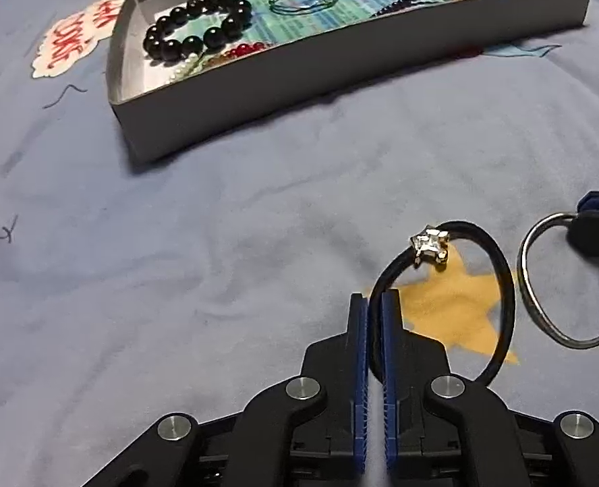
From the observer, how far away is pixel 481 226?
0.131 metres

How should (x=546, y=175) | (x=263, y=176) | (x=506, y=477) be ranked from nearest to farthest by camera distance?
1. (x=506, y=477)
2. (x=546, y=175)
3. (x=263, y=176)

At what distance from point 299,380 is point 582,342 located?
88mm

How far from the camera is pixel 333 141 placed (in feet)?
0.559

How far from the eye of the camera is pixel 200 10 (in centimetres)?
27.8

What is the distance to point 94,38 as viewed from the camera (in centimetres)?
29.0

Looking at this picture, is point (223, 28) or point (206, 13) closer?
point (223, 28)

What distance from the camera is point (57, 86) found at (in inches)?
9.99

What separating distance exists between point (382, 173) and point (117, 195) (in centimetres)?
11.8

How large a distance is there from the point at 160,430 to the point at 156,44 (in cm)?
24.6

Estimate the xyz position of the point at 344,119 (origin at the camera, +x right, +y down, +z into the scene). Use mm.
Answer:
(19, -55, 178)

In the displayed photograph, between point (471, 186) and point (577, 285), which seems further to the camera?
point (471, 186)

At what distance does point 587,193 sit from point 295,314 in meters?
0.107

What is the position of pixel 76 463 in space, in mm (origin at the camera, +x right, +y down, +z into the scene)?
(-71, 67, 101)

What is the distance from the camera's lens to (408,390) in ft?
0.270

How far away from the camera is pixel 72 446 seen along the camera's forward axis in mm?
104

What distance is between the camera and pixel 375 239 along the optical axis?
0.451ft

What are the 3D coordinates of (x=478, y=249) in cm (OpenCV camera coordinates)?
(5.8, 0.3, 12.7)

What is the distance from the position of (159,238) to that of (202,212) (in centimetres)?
2.0

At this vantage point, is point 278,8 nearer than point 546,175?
No

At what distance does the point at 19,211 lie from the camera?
0.183 metres

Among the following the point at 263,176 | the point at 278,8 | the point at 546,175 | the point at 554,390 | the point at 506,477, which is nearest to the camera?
the point at 506,477
